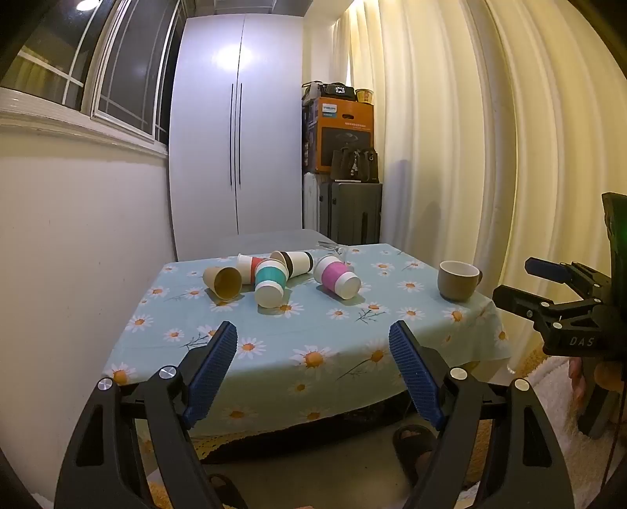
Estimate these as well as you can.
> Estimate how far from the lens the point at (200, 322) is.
400 mm.
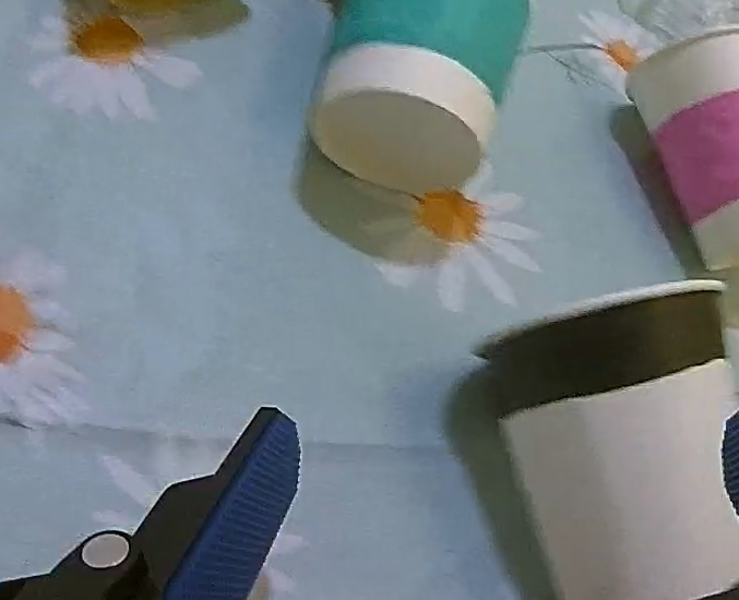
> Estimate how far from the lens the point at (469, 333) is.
211 mm.
